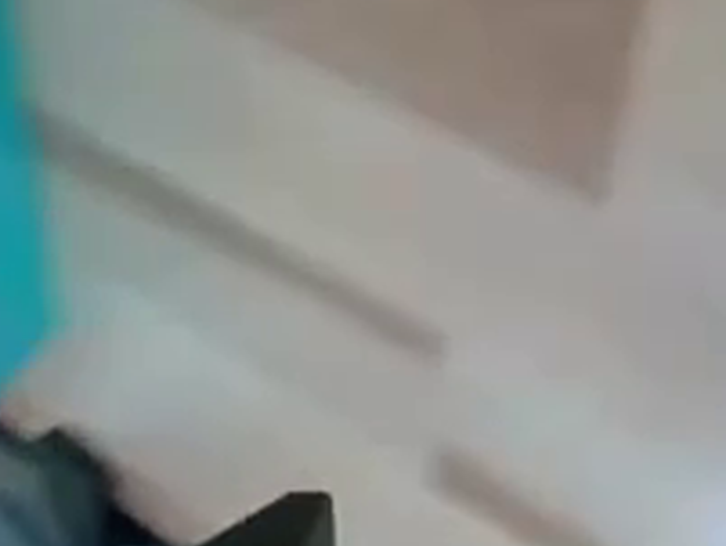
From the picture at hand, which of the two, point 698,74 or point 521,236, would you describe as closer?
point 698,74

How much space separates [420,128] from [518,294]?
3.2 cm

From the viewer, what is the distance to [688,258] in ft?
0.55

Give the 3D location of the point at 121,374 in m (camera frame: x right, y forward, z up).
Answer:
(-0.061, 0.313, -0.026)

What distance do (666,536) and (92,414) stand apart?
0.19 meters

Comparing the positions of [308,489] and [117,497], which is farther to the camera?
[117,497]

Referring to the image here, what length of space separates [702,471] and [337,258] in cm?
7.8

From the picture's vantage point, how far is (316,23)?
0.19 meters

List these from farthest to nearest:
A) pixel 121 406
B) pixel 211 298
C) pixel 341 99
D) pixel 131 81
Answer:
1. pixel 121 406
2. pixel 211 298
3. pixel 131 81
4. pixel 341 99

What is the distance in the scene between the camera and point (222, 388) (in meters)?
0.28

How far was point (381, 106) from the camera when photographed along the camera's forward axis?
0.637 ft

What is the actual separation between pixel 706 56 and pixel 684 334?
0.05m

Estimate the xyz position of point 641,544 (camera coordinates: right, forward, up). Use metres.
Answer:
(0.051, 0.210, -0.050)

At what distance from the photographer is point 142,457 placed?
0.33 m

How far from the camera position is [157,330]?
286 mm

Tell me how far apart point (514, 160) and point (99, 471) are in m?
0.21

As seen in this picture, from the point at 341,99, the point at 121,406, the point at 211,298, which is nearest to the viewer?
the point at 341,99

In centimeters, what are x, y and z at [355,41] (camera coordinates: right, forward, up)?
(0.0, 19.0, 3.6)

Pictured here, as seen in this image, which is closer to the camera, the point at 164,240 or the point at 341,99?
the point at 341,99

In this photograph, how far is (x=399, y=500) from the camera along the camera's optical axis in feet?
0.84

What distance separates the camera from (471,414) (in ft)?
0.73

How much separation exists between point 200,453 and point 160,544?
62mm

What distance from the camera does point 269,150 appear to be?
0.22m
